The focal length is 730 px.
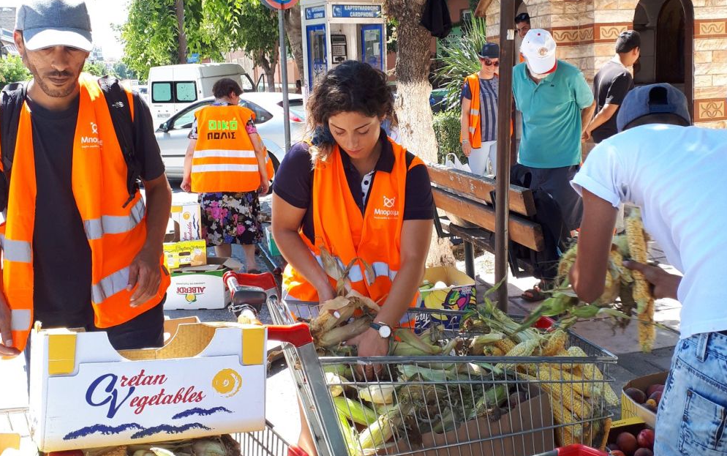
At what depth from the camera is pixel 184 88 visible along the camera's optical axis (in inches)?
847

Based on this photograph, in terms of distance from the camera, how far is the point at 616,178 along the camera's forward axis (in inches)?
82.3

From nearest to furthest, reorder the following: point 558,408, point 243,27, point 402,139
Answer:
point 558,408, point 402,139, point 243,27

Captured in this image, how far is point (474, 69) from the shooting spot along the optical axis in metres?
14.8

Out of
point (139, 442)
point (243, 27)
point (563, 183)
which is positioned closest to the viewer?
point (139, 442)

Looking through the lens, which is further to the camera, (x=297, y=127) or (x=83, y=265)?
(x=297, y=127)

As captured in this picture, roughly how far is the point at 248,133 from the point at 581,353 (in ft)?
17.6

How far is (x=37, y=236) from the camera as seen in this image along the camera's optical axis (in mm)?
2793

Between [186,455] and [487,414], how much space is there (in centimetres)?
98

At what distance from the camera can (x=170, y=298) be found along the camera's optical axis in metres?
6.91

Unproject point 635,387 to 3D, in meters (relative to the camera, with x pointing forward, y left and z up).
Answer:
(3.48, -1.29, -0.76)

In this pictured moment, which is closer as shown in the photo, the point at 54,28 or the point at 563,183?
the point at 54,28

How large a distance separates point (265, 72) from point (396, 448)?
98.8 feet

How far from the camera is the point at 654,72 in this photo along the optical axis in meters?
16.2

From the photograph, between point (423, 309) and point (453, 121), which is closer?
point (423, 309)

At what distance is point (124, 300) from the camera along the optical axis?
9.53 ft

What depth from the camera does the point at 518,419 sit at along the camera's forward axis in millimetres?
2494

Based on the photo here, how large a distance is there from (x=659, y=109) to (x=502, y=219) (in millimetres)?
2569

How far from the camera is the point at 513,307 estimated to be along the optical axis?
619 centimetres

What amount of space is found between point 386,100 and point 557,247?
8.32ft

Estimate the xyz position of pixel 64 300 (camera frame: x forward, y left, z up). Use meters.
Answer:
(2.87, 1.17, -0.28)

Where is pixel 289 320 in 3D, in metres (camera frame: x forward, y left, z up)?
(2.68, 0.27, -0.34)

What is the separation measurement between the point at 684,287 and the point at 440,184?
5.00 metres
